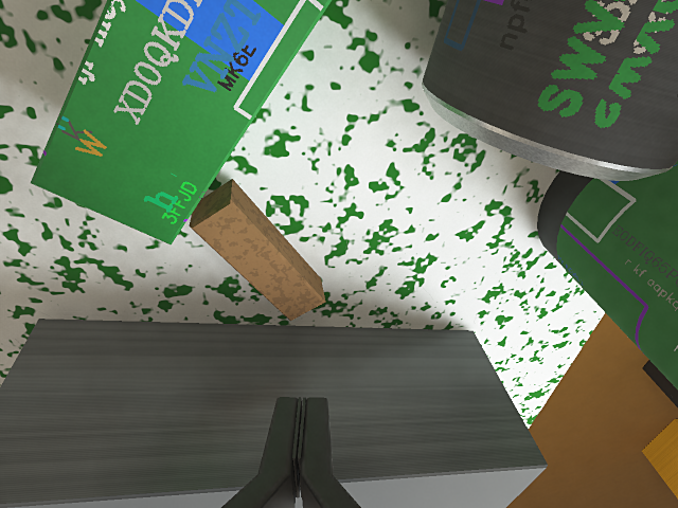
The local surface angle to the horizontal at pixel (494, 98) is 57°.
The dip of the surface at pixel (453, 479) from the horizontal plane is 1°.
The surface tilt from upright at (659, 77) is 82°.
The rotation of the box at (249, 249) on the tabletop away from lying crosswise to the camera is 59°.
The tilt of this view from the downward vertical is 39°.
